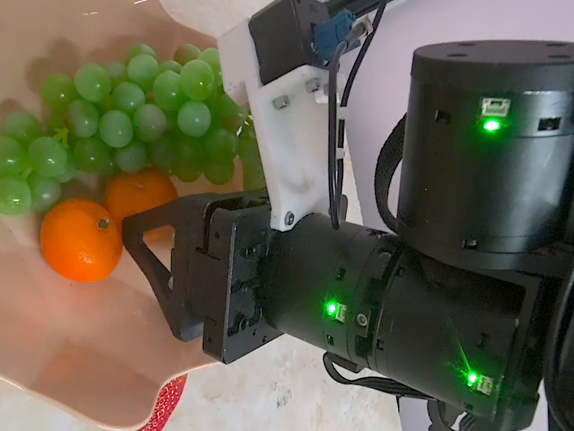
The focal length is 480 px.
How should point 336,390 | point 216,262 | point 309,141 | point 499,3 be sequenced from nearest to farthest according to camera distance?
point 216,262, point 309,141, point 336,390, point 499,3

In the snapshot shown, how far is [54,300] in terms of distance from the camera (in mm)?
237

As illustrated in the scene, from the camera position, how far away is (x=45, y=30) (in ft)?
0.90

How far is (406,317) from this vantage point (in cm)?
18.8

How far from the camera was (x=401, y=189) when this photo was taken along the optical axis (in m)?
0.19

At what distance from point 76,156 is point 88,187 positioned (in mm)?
24

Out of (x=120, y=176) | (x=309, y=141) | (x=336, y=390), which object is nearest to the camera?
(x=309, y=141)

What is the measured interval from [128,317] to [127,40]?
6.36 inches

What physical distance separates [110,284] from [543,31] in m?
0.61

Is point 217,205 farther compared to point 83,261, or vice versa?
point 83,261

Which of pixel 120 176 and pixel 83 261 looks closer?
pixel 83 261

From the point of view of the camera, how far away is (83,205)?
0.25 meters

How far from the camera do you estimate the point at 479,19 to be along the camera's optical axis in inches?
27.21

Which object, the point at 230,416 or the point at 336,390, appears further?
the point at 336,390

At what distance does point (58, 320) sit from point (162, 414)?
3.25 inches

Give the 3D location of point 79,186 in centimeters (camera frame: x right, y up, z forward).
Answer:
(-11.8, 1.5, 27.1)

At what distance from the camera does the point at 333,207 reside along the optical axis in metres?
0.23

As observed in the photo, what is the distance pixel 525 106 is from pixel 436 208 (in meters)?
0.04

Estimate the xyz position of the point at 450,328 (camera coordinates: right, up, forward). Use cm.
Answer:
(5.9, -3.9, 17.8)

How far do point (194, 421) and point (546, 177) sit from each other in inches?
10.36

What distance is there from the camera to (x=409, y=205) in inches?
7.15

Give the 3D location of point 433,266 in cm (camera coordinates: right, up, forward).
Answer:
(5.6, -1.9, 19.0)

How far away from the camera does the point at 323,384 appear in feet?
1.60
